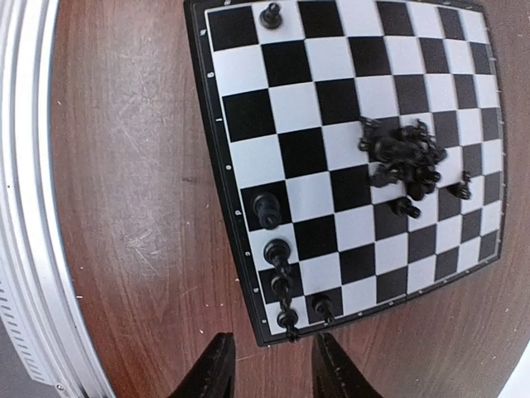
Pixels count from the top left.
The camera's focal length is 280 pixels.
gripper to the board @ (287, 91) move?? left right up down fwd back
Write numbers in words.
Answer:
Right by zero inches / up by three inches / forward by five inches
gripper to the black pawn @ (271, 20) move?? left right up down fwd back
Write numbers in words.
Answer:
Left by zero inches / up by five inches / forward by five inches
